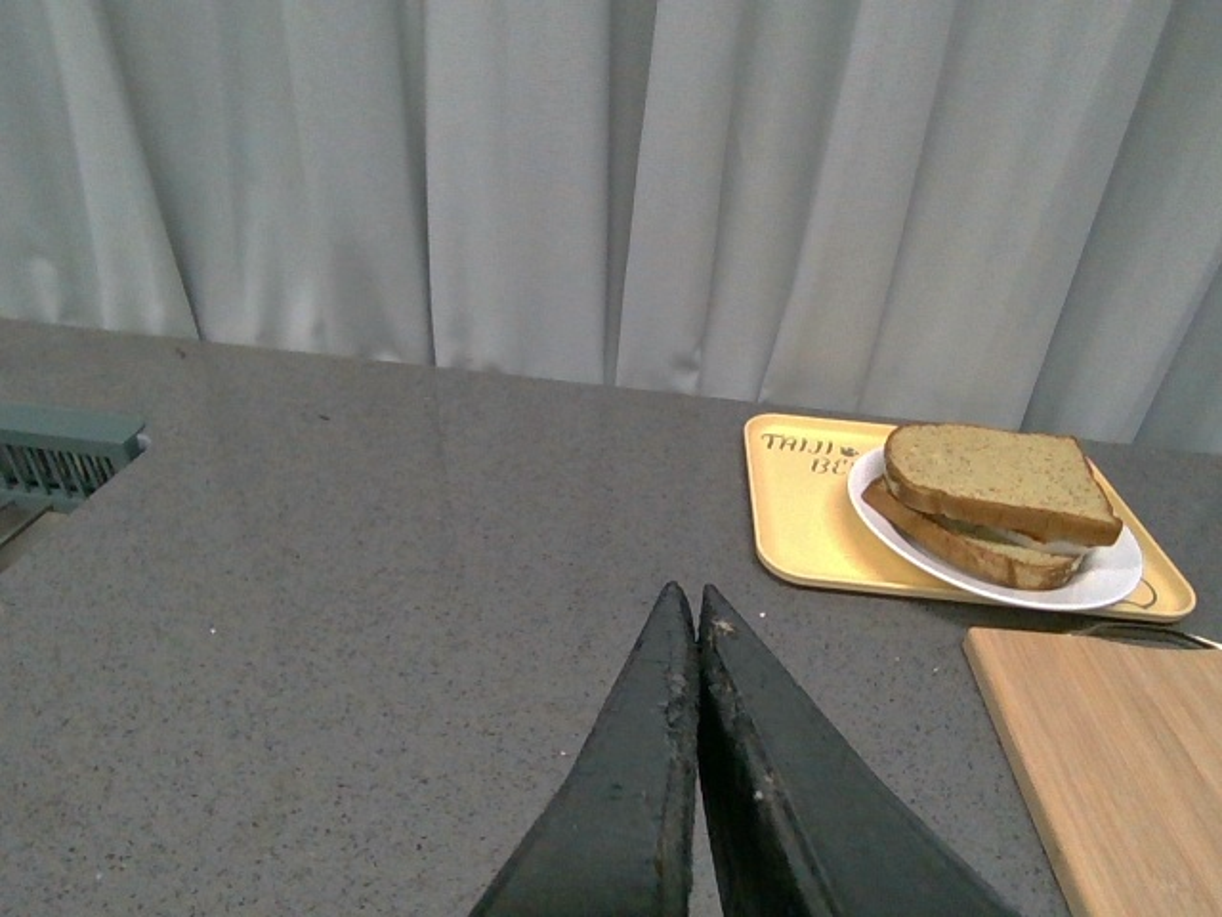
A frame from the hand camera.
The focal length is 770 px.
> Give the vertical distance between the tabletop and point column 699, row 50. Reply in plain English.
Its height is 12.0 inches.
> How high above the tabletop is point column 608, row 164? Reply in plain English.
It's 8.4 inches up.
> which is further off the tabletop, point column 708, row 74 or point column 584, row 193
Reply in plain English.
Point column 708, row 74 is higher.
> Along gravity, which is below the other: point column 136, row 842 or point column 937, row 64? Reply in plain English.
Point column 136, row 842 is lower.
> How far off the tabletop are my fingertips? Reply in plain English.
The tips are 10.7 inches up.
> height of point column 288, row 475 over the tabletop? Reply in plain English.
It's 0.0 inches up.
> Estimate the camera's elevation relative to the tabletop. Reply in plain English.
The camera is at 13.4 inches.
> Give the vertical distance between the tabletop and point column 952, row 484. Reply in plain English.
Its height is 2.7 inches.
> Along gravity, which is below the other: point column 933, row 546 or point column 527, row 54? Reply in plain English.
Point column 933, row 546 is lower.
